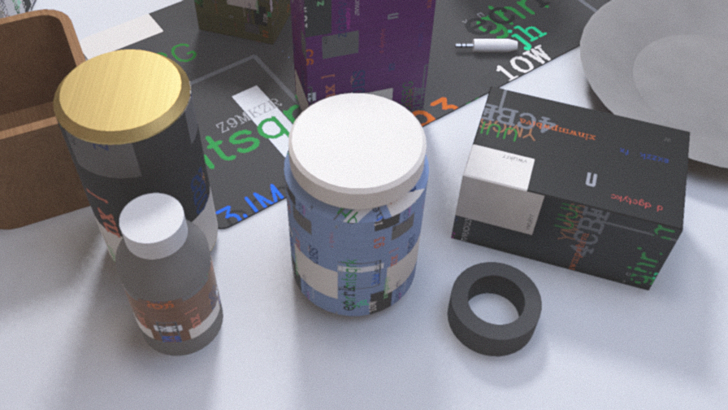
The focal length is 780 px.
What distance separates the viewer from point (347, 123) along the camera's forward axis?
15.26 inches

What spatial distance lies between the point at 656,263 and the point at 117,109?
0.302 metres

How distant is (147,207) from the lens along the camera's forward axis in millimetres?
374

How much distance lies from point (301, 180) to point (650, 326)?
0.223m

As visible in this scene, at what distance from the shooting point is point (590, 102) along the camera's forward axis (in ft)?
1.851

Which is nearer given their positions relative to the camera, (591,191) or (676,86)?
(591,191)

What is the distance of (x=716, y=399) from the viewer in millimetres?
421

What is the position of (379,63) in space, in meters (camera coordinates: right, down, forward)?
(0.010, -0.092, 0.508)

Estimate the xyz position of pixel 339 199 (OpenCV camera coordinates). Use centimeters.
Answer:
(-1.2, -0.2, 36.6)

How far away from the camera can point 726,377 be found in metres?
0.429

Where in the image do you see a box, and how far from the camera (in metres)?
[574, 188], 0.432 metres

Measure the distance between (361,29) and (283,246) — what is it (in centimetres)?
14.2

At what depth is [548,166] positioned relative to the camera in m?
0.442

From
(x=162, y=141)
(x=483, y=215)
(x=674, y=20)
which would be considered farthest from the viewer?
(x=674, y=20)

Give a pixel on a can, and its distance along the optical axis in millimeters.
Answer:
[135, 137], 366 millimeters

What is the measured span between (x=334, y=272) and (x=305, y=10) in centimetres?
15.8

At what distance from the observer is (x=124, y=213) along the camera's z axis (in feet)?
1.219

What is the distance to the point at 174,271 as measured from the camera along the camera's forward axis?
0.377m

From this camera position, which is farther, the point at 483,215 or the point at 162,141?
the point at 483,215

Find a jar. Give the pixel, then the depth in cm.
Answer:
(355, 202), 36.6 cm
